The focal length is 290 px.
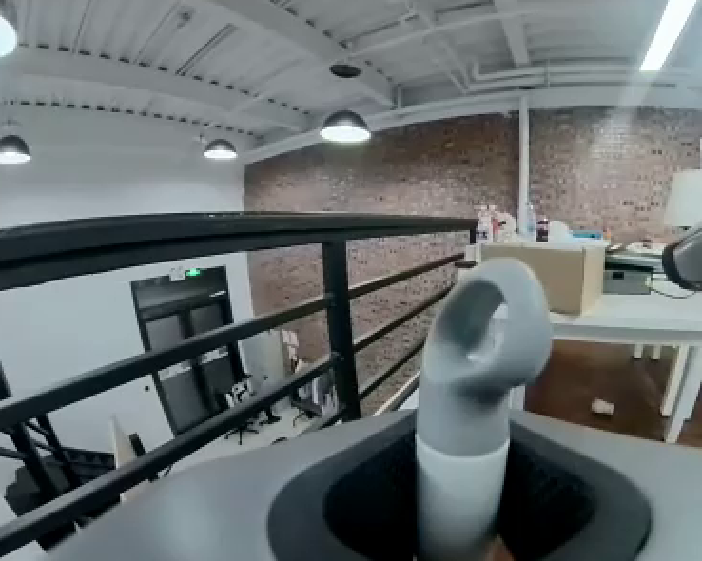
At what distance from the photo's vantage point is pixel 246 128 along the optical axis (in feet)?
17.908

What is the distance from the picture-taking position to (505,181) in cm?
297.1

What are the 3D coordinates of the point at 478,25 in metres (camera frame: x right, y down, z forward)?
(1.042, -2.508, 2.031)

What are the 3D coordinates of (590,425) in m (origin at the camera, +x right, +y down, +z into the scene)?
(1.050, 0.702, 0.933)

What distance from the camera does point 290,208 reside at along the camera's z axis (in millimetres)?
5349

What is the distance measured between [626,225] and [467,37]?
2.721 metres

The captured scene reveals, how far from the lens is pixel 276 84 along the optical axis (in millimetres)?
3669

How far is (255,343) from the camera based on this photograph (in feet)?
19.368

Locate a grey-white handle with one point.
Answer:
(478,364)

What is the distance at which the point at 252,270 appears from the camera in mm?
6316

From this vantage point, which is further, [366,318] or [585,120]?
[366,318]

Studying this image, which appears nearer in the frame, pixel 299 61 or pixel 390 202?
pixel 299 61

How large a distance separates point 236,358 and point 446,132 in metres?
5.895

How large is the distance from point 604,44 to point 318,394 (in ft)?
20.735

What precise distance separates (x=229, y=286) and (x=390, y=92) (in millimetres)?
4685

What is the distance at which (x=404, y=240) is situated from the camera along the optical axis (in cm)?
391.8

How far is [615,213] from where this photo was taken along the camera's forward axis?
221.4 centimetres

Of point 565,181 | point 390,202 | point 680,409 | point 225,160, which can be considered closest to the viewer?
point 680,409
